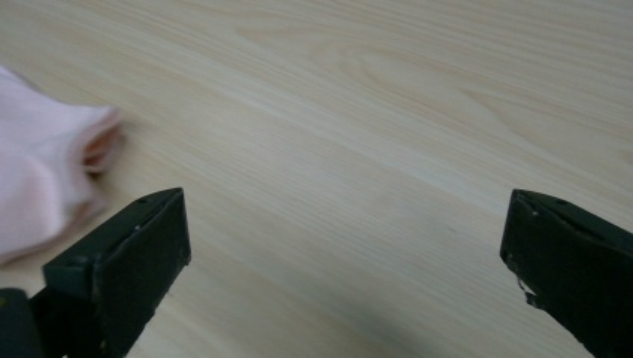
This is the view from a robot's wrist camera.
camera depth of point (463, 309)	14.2 centimeters.
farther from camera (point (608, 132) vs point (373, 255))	Point (608, 132).
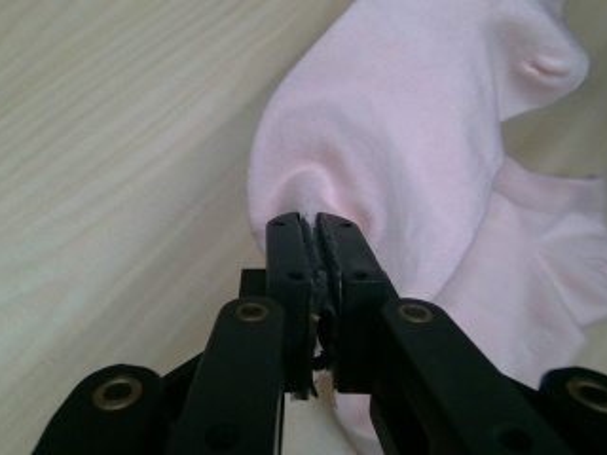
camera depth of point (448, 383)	5.8 centimeters.
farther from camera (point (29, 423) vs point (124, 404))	Point (29, 423).
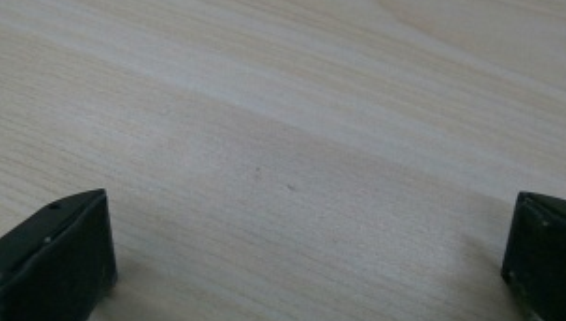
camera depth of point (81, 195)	7.9 centimeters.
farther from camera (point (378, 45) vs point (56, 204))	Point (378, 45).
